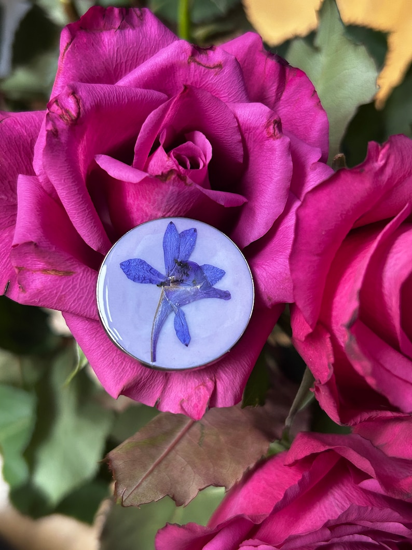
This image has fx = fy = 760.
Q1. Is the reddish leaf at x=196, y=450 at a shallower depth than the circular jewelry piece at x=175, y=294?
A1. no

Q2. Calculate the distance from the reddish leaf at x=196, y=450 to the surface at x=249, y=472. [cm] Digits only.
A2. 1.5

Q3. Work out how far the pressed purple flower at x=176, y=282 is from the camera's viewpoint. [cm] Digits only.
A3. 17.1

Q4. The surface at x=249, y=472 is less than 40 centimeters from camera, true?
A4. yes

